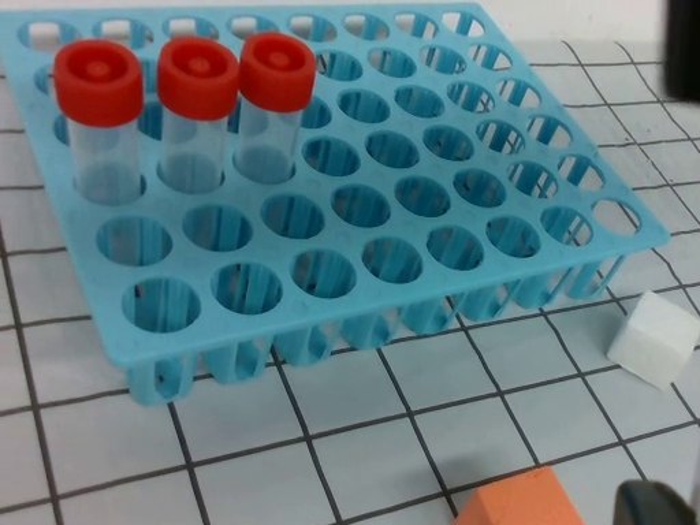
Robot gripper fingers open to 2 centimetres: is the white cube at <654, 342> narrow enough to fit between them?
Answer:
No
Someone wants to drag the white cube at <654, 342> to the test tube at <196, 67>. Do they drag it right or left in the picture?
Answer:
Left
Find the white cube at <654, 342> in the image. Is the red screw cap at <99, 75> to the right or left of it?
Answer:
Left
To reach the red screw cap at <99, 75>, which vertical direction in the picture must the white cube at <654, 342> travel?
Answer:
Up
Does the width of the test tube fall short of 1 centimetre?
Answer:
No
